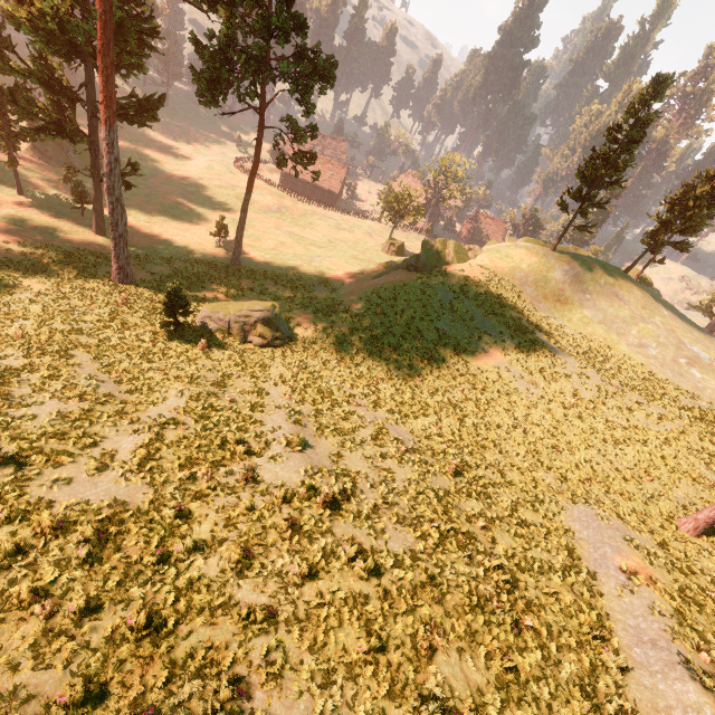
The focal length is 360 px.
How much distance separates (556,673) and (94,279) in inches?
1308

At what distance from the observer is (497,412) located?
21906 millimetres

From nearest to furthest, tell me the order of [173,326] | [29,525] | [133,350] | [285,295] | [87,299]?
1. [29,525]
2. [133,350]
3. [173,326]
4. [87,299]
5. [285,295]

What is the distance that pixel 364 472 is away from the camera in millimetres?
13891

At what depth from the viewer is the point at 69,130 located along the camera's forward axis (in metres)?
28.1

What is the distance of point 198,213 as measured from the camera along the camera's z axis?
48250 mm

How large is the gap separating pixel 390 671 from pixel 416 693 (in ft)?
1.91

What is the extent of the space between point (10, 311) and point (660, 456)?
124 feet

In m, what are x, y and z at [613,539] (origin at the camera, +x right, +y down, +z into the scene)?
(10.21, 7.23, 14.24)

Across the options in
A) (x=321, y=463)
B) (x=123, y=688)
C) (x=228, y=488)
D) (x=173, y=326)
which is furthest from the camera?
(x=173, y=326)

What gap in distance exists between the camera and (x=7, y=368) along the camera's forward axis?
50.9ft

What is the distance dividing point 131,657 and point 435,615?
6481 millimetres

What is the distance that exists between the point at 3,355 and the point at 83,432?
8.68m

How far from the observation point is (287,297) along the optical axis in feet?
107

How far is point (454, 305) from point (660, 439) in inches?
641

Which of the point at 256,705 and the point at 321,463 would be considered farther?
the point at 321,463

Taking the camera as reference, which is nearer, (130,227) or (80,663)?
(80,663)

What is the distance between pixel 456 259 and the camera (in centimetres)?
3603

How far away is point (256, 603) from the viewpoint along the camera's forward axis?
7.91 m

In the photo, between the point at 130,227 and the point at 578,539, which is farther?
the point at 130,227

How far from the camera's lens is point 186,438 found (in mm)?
12898

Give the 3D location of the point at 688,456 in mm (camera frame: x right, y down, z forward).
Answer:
(18329, 5471, 19781)

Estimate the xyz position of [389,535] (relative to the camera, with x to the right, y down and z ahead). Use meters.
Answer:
(0.97, 5.43, 10.89)
